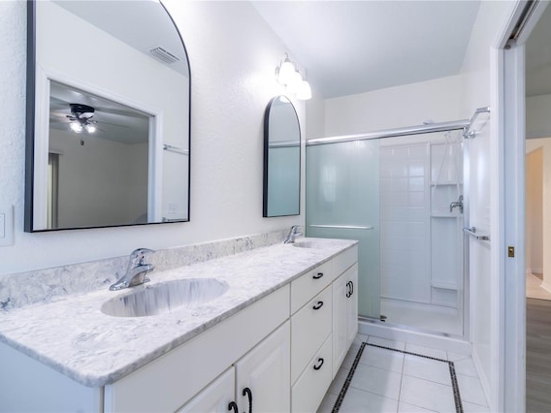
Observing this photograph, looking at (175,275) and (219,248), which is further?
(219,248)

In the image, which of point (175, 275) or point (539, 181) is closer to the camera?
point (175, 275)

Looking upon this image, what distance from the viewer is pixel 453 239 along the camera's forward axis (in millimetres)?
2658

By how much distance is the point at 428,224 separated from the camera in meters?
2.76

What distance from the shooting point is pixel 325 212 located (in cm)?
252

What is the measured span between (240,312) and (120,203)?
650 mm

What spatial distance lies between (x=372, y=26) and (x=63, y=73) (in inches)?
78.7

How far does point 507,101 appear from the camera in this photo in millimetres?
1269

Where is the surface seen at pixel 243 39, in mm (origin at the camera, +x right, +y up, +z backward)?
(-204, 1097, -1756)

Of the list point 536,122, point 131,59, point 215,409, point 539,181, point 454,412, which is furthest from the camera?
point 539,181

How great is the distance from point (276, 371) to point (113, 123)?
1113mm

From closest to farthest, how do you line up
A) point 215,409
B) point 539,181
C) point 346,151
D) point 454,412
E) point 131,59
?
point 215,409, point 131,59, point 454,412, point 346,151, point 539,181

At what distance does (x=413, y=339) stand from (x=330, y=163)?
165 centimetres

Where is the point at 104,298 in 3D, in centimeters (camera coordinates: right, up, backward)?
(-54, -29, -86)

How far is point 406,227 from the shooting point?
9.47 ft

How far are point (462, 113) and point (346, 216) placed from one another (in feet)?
4.79

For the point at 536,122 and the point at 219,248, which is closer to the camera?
the point at 219,248

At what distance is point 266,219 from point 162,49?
1.20 metres

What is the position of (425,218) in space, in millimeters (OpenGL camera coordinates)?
(1595, -129, -2779)

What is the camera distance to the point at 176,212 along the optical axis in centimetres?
127

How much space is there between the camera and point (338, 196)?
8.04ft

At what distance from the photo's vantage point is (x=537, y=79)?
263 centimetres

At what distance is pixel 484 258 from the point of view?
1561 mm
